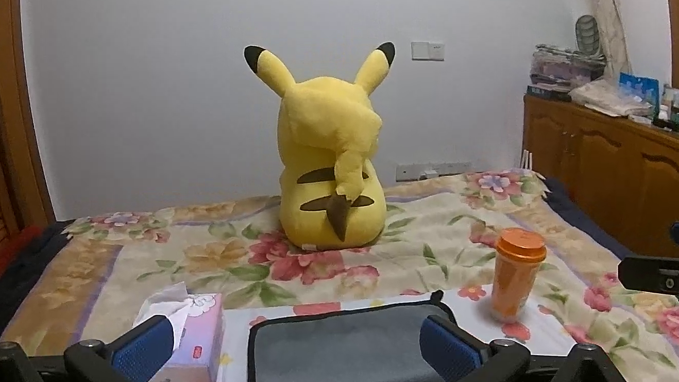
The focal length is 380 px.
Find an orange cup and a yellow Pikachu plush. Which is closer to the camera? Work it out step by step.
Orange cup: at (520, 248), depth: about 46.9 cm
Yellow Pikachu plush: at (328, 120), depth: about 70.1 cm
Depths: 46.9 < 70.1
Closer: orange cup
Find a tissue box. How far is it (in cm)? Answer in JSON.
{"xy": [191, 369], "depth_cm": 41.9}
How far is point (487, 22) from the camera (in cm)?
155.0
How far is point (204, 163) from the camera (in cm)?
174.1
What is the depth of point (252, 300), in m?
0.664
